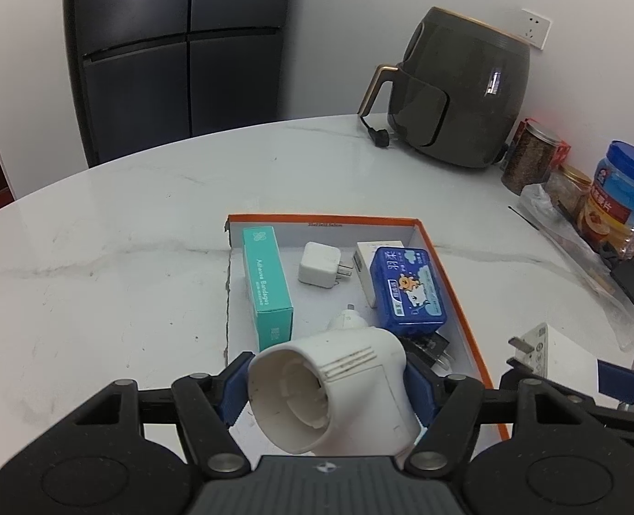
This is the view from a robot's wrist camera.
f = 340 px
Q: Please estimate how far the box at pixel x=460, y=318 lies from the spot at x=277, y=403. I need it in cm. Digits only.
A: 24.7
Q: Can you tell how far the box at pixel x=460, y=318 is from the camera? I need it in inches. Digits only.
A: 12.4
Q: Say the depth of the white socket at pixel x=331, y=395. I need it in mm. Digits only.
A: 95
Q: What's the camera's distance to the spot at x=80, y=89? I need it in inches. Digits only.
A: 35.8
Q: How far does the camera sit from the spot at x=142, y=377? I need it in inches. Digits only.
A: 10.9
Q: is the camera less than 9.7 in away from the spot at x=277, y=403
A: Yep.
